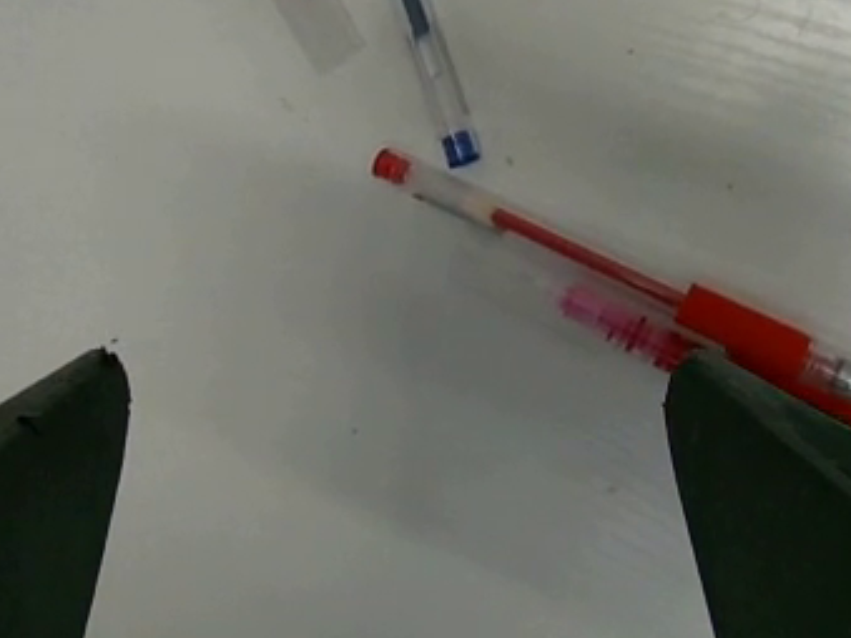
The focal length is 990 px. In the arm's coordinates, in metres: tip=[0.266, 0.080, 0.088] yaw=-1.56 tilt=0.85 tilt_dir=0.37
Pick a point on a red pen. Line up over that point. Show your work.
Red pen: at (699, 307)
Where the gripper would land: (556, 287)
Gap right in the image ≈ 0.034 m
Gap up in the image ≈ -0.002 m
Image right, in the arm's axes = (cos(yaw), sin(yaw)) = (cos(-1.56), sin(-1.56)) = (0.011, -1.000)
Image up, in the arm's axes = (-sin(yaw), cos(yaw)) = (1.000, 0.011)
Move = gap right × image right + gap up × image up = 0.034 × (0.011, -1.000) + (-0.002) × (1.000, 0.011) = (-0.002, -0.034) m
Goal = tip + move = (0.266, 0.080) + (-0.002, -0.034) = (0.264, 0.046) m
Length of the move = √((-0.002)² + (-0.034)²) = 0.034 m
Lined up to begin with (within 0.02 m)? 0.034 ≥ 0.02, so no
